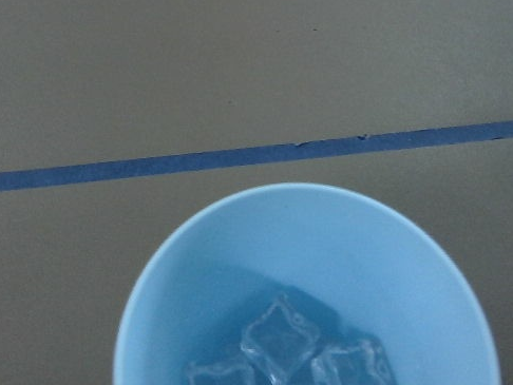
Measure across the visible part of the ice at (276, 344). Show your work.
Actual size ≈ 2.3 cm
Opposite edges: (256, 365), (304, 317)
Size in pixels = √((304 - 256)² + (365 - 317)²) = 68 px
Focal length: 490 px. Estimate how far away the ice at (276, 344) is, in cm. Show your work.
Depth = focal length × actual size / size in pixels = 490 × 2.3 / 68 = 16.6 cm
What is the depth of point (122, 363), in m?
0.14
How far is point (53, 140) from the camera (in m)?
0.23
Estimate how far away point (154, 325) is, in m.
0.15
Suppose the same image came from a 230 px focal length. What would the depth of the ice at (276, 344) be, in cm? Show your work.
Depth = focal length × actual size / size in pixels = 230 × 2.3 / 68 = 7.8 cm
